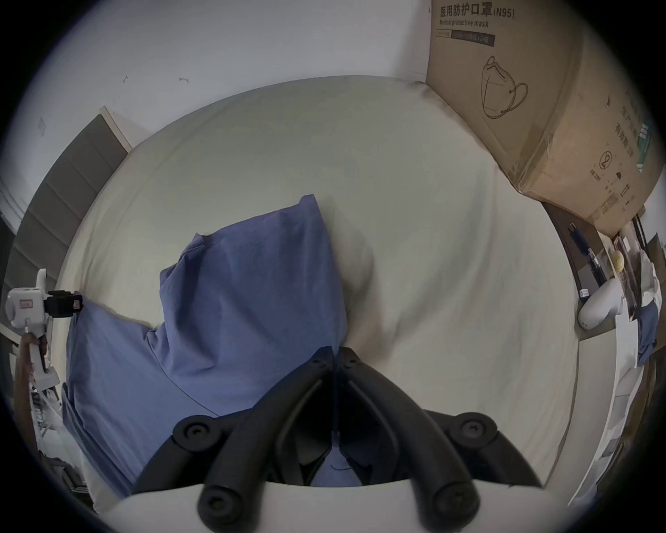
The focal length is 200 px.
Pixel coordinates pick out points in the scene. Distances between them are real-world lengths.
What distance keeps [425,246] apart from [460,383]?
11.3 cm

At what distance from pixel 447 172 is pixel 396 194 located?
3.46 inches

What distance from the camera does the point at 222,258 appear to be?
0.161 metres

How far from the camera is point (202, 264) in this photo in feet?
0.526

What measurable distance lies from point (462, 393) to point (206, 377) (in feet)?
0.642

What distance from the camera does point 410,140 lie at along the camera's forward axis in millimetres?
233

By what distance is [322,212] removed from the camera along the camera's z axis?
7.05 inches

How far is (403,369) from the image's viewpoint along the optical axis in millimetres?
116

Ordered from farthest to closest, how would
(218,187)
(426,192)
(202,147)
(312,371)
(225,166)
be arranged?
(202,147)
(225,166)
(218,187)
(426,192)
(312,371)

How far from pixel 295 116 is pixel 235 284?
12.89 inches

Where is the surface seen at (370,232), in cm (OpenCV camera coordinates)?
(3.3, -2.9, 16.5)

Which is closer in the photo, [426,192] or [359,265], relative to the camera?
[359,265]

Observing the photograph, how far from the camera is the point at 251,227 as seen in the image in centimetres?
17.1

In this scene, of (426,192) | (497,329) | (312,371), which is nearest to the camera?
(312,371)

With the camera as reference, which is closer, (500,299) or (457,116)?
(500,299)

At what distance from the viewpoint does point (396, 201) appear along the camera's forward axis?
0.589 ft

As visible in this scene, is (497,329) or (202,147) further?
(202,147)

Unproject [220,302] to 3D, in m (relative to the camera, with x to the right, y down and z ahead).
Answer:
(-0.093, 0.029, 0.145)

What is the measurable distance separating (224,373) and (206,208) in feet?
0.609

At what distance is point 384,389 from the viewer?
66 mm

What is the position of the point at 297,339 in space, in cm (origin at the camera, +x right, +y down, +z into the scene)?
(-2.4, 5.0, 12.9)

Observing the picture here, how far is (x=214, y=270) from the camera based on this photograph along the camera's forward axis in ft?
0.517

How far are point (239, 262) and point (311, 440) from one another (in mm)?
141
